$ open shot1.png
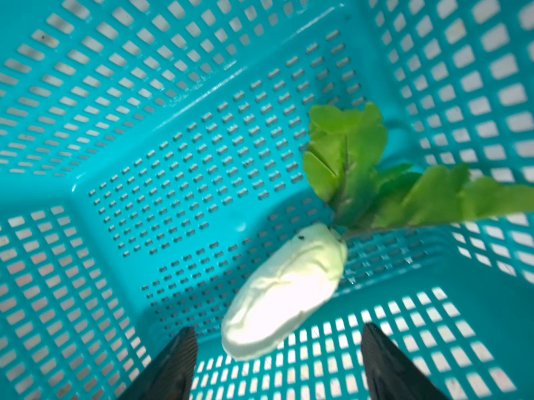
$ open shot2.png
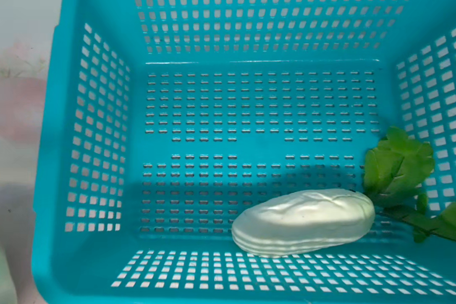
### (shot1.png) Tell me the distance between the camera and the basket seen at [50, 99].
The basket seen at [50, 99] sits about 136 mm away.

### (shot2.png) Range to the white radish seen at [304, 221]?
It's roughly 241 mm from the lens.

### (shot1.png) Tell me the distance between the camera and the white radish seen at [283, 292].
Looks like 149 mm.

